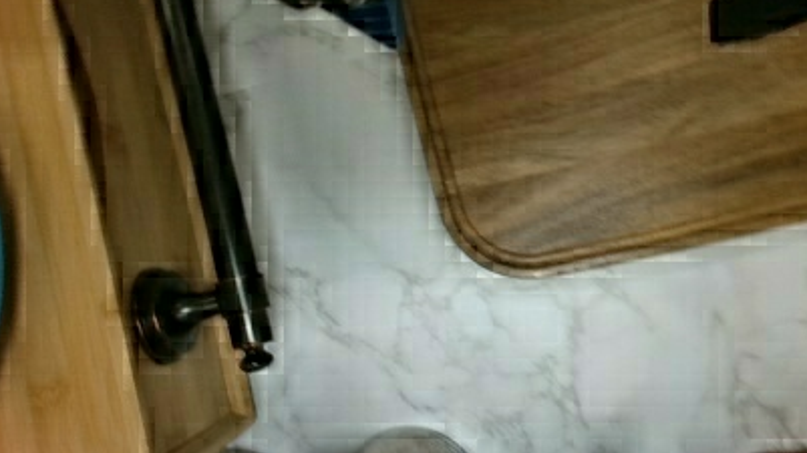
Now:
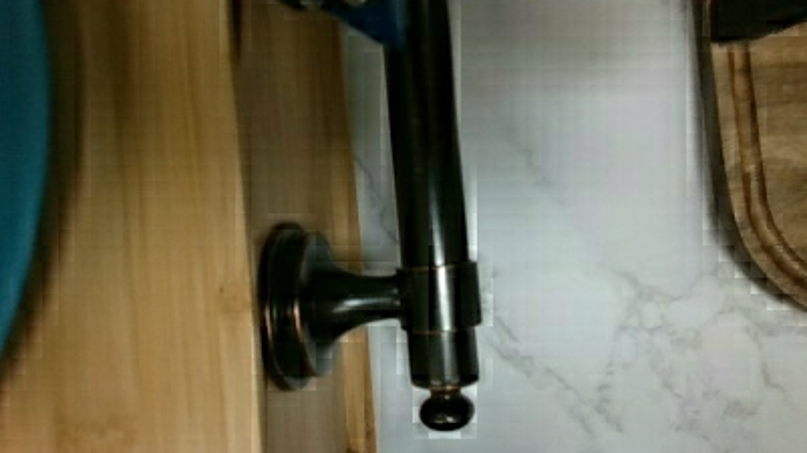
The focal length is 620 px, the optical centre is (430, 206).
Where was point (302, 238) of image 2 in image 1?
[161, 275]
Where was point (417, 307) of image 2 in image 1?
[226, 303]
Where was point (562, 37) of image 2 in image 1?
[338, 125]
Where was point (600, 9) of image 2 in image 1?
[359, 104]
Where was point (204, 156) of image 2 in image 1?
[86, 238]
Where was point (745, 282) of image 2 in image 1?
[472, 264]
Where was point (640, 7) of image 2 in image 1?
[383, 99]
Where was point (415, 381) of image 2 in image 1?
[234, 346]
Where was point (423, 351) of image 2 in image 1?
[236, 328]
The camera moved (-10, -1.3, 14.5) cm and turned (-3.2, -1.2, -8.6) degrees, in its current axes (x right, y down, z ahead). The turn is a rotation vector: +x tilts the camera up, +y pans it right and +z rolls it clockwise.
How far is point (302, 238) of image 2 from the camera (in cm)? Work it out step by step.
In image 1: (161, 275)
Lens distortion: small
With the camera's turn undone = (161, 275) rotated by (3.2, 1.2, 8.6) degrees = (172, 200)
Disparity in x = 172 − 302 = -130 px
Pixels from centre = 172 − 430 = -258 px
Depth = (focal length × move right − pixels from centre × move ahead) ÷ disparity = (620 × (-10) − (-258) × 14.5) ÷ (-130) = (-6200 − (-3741)) ÷ (-130) = -2459 ÷ (-130) = 18.9 cm
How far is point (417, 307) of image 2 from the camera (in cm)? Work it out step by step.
In image 1: (226, 303)
Lens distortion: small
With the camera's turn undone = (226, 303) rotated by (3.2, 1.2, 8.6) degrees = (232, 237)
Disparity in x = 232 − 417 = -185 px
Pixels from centre = 232 − 430 = -198 px
Depth = (focal length × move right − pixels from centre × move ahead) ÷ disparity = (620 × (-10) − (-198) × 14.5) ÷ (-185) = (-6200 − (-2871)) ÷ (-185) = -3329 ÷ (-185) = 18.0 cm
